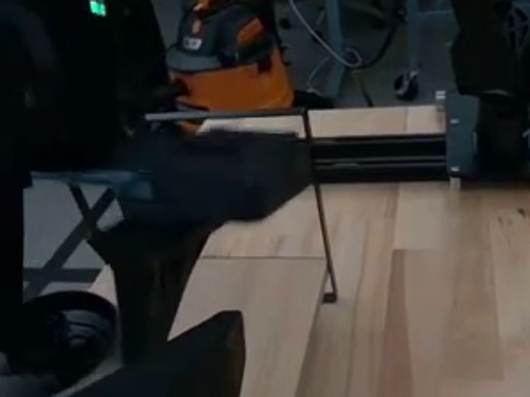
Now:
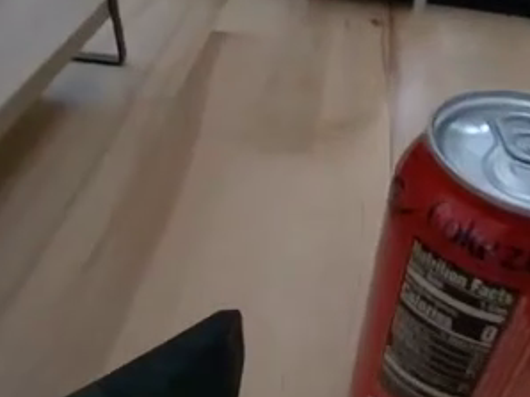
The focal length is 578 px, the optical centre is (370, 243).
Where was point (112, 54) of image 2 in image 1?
[329, 292]
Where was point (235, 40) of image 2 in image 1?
[413, 256]
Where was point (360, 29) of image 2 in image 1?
[511, 222]
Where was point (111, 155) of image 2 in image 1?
out of view
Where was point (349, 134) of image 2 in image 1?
[527, 350]
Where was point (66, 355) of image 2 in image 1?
out of view
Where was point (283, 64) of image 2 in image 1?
[458, 278]
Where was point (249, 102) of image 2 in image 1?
[441, 326]
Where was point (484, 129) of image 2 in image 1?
out of view
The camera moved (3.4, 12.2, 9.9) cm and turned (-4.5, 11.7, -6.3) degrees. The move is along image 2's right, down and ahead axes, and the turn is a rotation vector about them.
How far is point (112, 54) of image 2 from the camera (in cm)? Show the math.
Same point in image 1: (329, 292)
Lens distortion: small
Corrected for the turn = (329, 292) rotated by (4.5, -11.7, 6.3) degrees = (205, 236)
Shift in y = 236 - 54 = 182 px
Pixels from centre = 236 - 243 = -7 px
Depth = (focal length · move down - pixels from centre · move ahead) / shift = (578 · 12.2 - (-7) · 9.9) / 182 = (7051.6 - (-69.3)) / 182 = 7120.9 / 182 = 39.1 cm
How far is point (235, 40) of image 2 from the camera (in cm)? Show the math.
Same point in image 1: (413, 256)
Lens distortion: small
Corrected for the turn = (413, 256) rotated by (4.5, -11.7, 6.3) degrees = (295, 209)
Shift in y = 209 - 40 = 169 px
Pixels from centre = 209 - 243 = -34 px
Depth = (focal length · move down - pixels from centre · move ahead) / shift = (578 · 12.2 - (-34) · 9.9) / 169 = (7051.6 - (-336.6)) / 169 = 7388.2 / 169 = 43.7 cm
